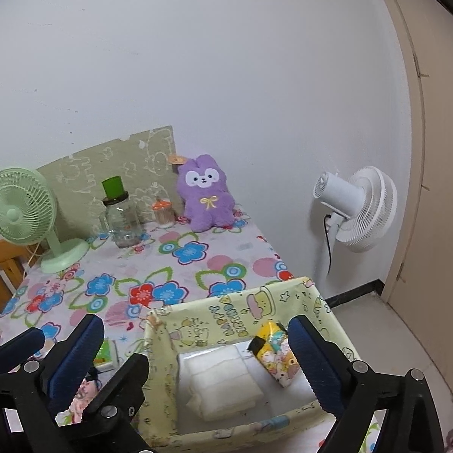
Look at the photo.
Q1. How wide is the purple plush toy at [202, 181], so I know how far to open the claw in cm? Roughly is fine.
A1. Around 12 centimeters

Q2. Guess how far the purple plush toy at [202, 181] is from the lens. (in cm) Roughly is fine.
A2. Around 60 centimeters

Q3. Can you estimate how far the green fan at [19, 198] is from the purple plush toy at [202, 181] in cm? Roughly is fine.
A3. Around 47 centimeters

Q4. From where this photo was taken, how far away is the green fan at [19, 198] in cm? Roughly is fine.
A4. Around 42 centimeters

